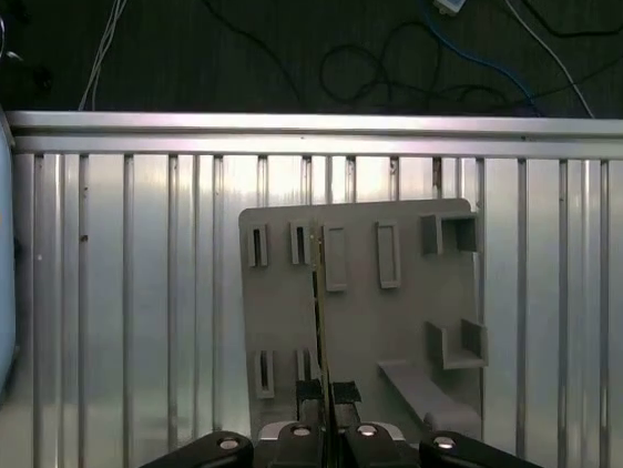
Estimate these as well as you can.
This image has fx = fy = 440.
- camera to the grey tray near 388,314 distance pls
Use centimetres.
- The depth is 39.1 cm.
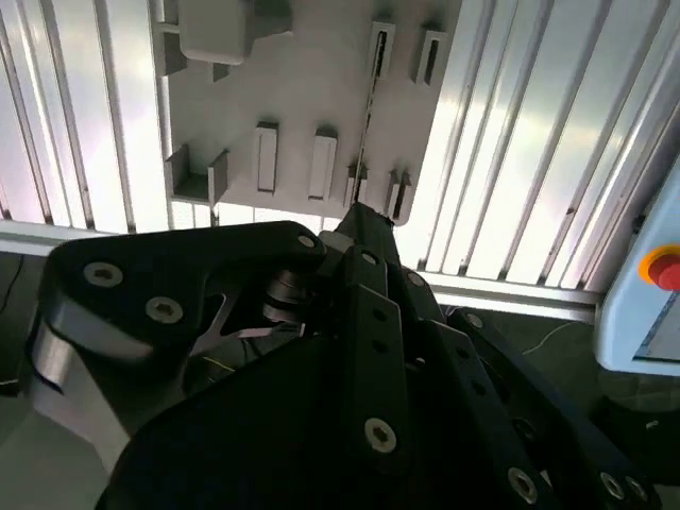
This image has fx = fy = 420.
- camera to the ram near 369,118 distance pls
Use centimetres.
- The depth is 32.8 cm.
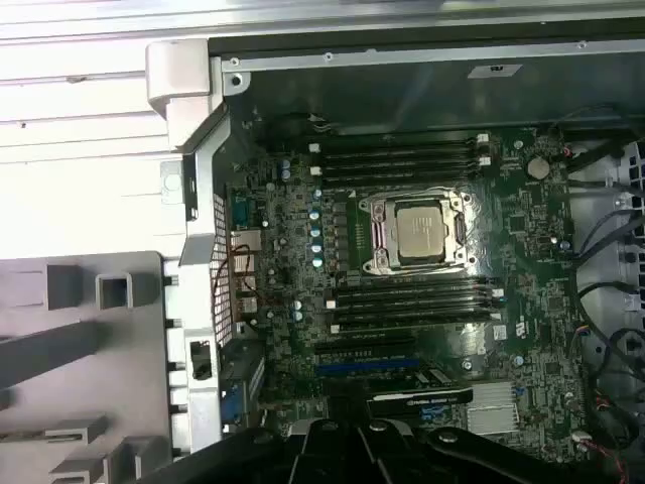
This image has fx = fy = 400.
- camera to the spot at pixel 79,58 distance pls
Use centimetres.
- The depth is 37.5 cm.
